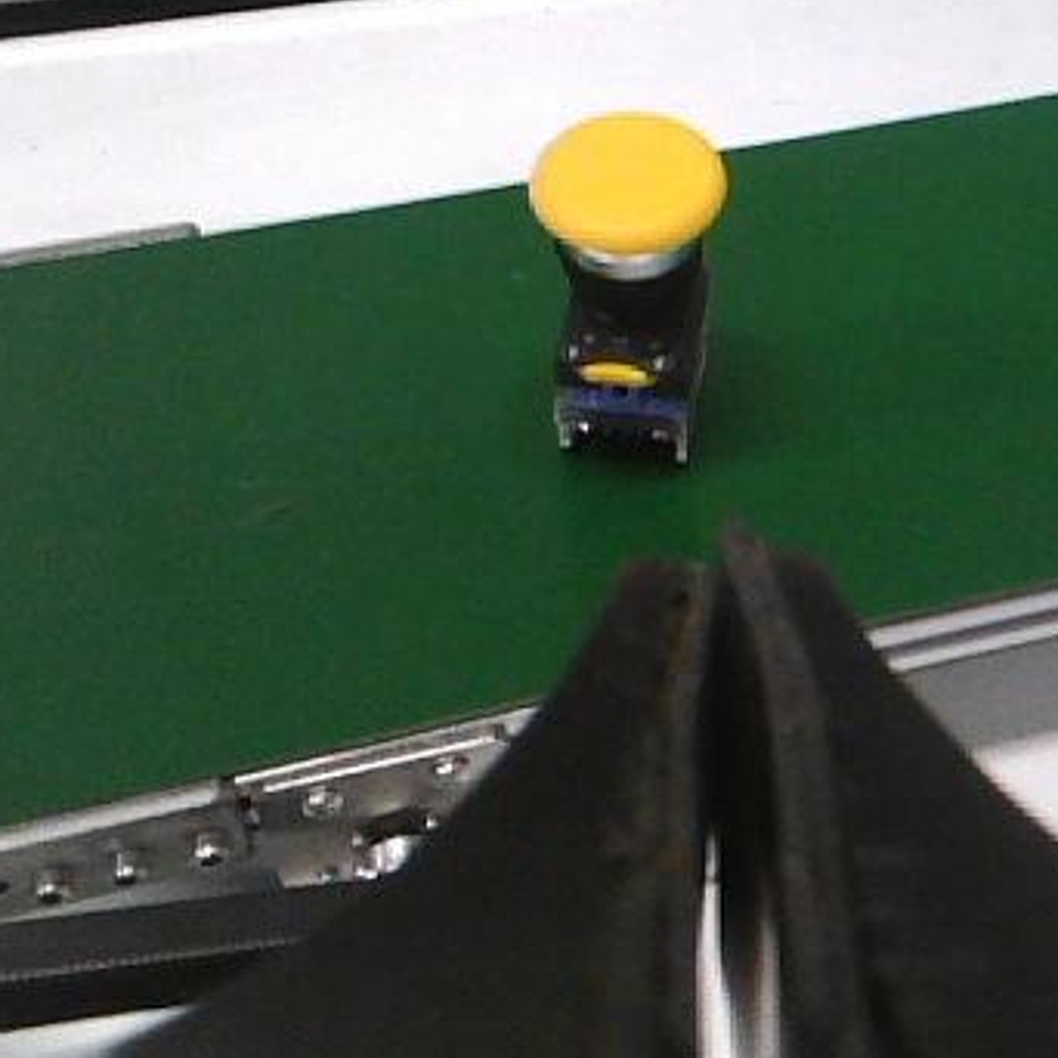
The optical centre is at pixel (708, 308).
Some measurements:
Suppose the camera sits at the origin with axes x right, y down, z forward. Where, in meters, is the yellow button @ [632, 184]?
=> (-0.014, -0.024, 0.288)
